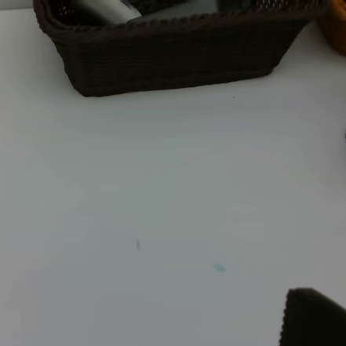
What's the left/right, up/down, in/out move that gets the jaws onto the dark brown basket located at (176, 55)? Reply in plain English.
6.1 centimeters right, 1.1 centimeters up and 41.7 centimeters forward from the fingertips.
